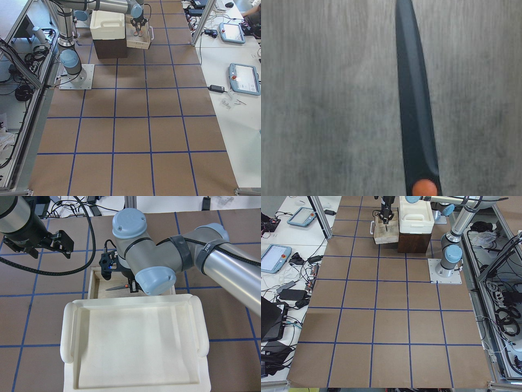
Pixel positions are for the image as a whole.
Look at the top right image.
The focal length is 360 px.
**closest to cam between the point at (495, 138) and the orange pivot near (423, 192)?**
orange pivot near (423, 192)

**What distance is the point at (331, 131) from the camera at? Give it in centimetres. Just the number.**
18.5

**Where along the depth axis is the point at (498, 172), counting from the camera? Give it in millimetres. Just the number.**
204

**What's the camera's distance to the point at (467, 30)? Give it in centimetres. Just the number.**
19.3

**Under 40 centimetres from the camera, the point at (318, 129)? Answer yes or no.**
Yes.

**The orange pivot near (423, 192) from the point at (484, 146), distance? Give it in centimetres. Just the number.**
7.4

